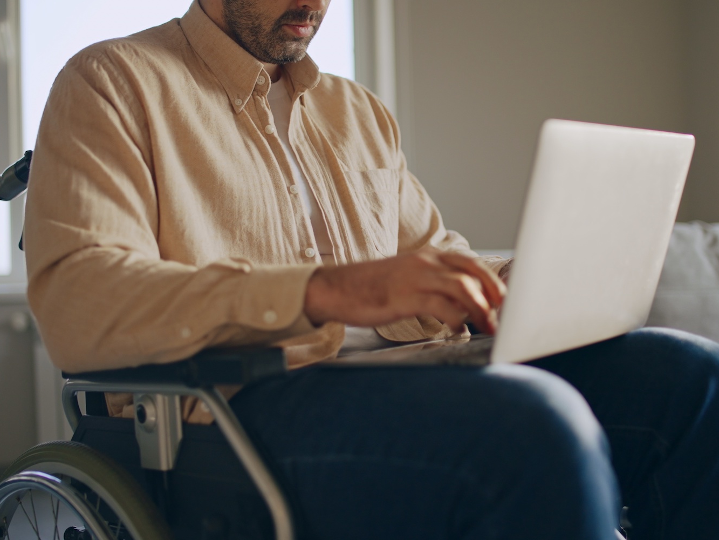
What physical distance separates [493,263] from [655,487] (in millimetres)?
397

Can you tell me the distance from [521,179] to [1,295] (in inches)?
80.6

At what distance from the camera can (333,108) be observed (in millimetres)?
1298

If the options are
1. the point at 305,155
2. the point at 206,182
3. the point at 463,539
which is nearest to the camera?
the point at 463,539

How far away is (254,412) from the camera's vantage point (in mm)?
752

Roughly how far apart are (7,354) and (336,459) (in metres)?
2.23

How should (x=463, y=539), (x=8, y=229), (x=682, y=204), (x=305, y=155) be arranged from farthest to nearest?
1. (x=682, y=204)
2. (x=8, y=229)
3. (x=305, y=155)
4. (x=463, y=539)

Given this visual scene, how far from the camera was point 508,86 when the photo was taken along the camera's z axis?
10.3ft

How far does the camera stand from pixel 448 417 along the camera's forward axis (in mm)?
619

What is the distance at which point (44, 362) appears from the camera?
100 inches

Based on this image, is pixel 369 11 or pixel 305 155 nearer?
pixel 305 155

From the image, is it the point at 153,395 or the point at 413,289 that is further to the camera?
the point at 153,395

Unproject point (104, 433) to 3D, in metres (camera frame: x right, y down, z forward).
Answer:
(-0.31, 0.20, 0.92)

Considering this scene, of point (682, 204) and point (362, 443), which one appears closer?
point (362, 443)

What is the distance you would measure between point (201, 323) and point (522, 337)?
0.98 feet

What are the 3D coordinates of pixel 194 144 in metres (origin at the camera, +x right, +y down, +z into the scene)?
(-0.21, -0.16, 0.97)

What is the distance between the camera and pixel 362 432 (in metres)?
0.66

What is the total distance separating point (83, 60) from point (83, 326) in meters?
0.38

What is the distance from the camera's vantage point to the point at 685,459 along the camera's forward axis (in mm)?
847

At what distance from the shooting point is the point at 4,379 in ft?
8.43

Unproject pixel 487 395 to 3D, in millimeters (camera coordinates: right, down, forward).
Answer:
(108, 105, 616)

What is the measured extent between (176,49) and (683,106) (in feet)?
9.97

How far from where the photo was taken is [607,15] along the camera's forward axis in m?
3.31
